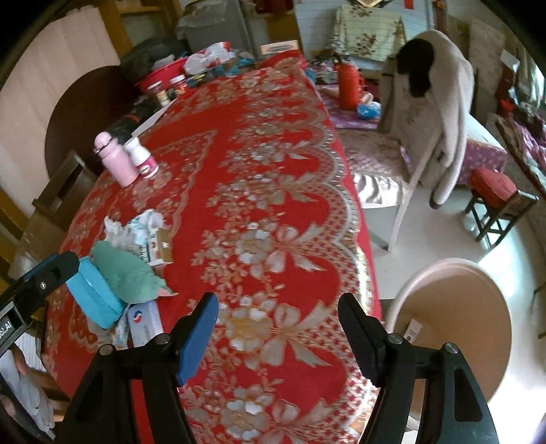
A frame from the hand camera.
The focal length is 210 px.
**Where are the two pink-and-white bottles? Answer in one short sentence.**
They are next to each other on the left side of the table with the red floral tablecloth.

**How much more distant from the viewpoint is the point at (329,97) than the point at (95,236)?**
roughly 830 millimeters

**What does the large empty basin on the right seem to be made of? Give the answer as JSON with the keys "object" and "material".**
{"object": "large empty basin", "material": "plastic"}

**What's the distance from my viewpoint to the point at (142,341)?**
roughly 201 millimeters

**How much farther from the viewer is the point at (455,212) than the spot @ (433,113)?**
roughly 627 millimeters

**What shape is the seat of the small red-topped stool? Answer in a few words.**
Roughly square

